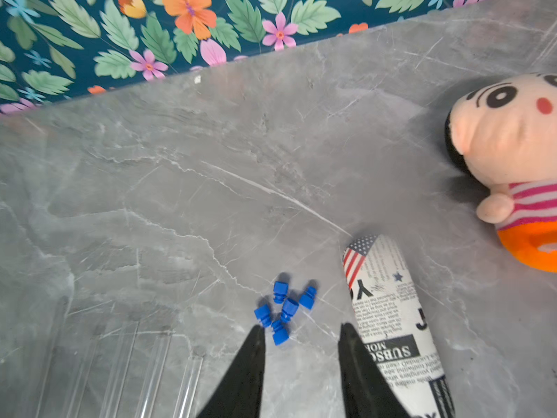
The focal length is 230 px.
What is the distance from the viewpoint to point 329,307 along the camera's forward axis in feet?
0.816

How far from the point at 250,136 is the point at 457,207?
0.908 ft

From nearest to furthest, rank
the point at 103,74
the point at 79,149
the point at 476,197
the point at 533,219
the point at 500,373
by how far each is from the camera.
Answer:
the point at 533,219
the point at 500,373
the point at 476,197
the point at 79,149
the point at 103,74

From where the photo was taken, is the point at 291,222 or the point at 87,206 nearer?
the point at 291,222

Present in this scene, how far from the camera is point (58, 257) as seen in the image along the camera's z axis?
0.358m

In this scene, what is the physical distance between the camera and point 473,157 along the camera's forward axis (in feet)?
0.679

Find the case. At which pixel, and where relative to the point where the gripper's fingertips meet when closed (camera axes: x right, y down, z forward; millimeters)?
(384, 325), offset (86, 47, 105)

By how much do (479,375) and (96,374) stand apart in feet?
1.321

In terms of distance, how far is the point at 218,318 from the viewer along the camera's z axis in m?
0.275

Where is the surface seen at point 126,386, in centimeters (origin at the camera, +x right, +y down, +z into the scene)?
(-16.8, 18.4, 27.7)

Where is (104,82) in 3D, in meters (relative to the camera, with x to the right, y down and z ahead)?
(-0.335, -0.229, 0.472)

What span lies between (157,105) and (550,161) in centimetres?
50.6

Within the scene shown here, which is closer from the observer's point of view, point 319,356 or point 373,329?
point 373,329

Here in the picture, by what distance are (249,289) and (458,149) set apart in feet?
0.849

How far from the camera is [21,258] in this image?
0.373 metres

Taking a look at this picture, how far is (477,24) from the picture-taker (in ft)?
1.025

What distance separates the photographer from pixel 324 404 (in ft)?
0.736

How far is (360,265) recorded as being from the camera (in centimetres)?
22.5
